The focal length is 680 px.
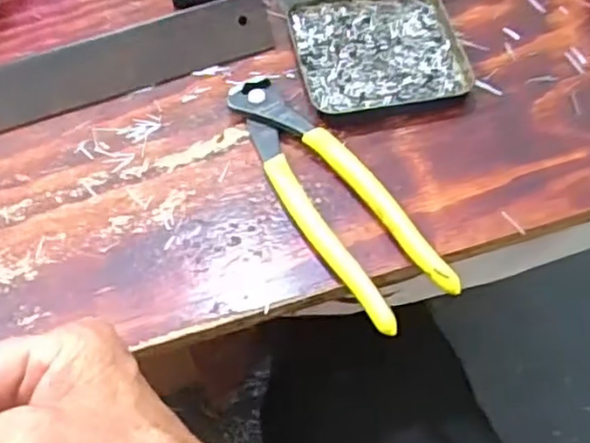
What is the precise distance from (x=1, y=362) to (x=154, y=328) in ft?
0.332

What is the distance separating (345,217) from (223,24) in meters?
0.146

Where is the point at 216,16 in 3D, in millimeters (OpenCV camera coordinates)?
(-48, -124, 413)

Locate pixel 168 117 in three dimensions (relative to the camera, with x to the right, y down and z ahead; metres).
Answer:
(-0.074, -0.061, 0.400)

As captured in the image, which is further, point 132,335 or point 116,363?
point 132,335

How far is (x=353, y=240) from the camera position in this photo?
1.181ft

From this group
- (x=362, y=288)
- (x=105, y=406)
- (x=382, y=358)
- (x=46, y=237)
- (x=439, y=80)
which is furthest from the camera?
(x=382, y=358)

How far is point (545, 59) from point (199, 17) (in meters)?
0.210

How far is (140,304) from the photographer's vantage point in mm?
338

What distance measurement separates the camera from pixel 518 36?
423 millimetres

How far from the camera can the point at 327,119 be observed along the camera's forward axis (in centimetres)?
39.2

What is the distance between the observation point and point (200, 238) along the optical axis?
1.178ft

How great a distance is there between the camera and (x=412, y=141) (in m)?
0.386

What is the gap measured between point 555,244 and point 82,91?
303 mm

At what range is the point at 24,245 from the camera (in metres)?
0.360

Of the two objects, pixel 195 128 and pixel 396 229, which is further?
pixel 195 128

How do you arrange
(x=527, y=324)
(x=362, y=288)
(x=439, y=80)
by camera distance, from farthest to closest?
(x=527, y=324)
(x=439, y=80)
(x=362, y=288)

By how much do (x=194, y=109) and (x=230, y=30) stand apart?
0.057 metres

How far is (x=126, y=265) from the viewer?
351 mm

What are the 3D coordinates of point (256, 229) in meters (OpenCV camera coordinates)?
(-0.021, 0.004, 0.362)

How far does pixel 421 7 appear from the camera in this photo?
0.429 meters

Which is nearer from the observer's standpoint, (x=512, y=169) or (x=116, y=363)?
(x=116, y=363)

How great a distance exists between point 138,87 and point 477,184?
0.207 metres
